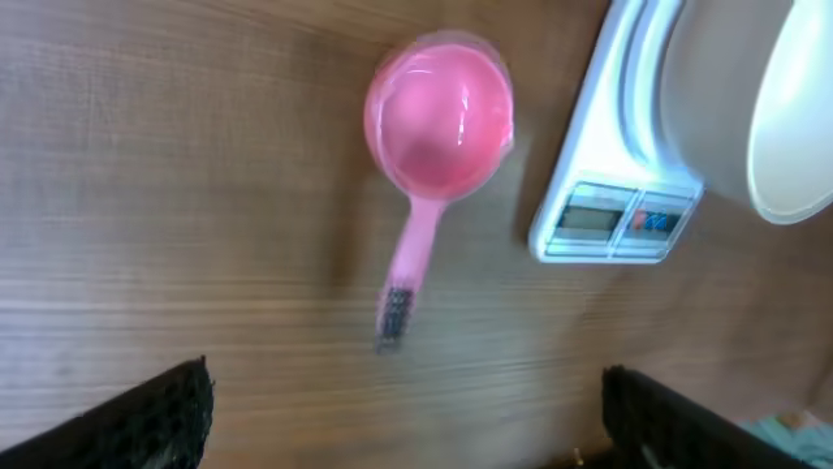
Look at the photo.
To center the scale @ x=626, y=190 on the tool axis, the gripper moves 144 millimeters right and 27 millimeters down.
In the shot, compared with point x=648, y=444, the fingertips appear higher.
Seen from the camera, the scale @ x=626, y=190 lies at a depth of 289 millimeters.
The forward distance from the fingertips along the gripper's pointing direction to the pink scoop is 159 millimeters.
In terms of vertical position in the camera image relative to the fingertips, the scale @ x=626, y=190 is further up.
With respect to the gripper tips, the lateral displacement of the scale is 144 millimeters right.
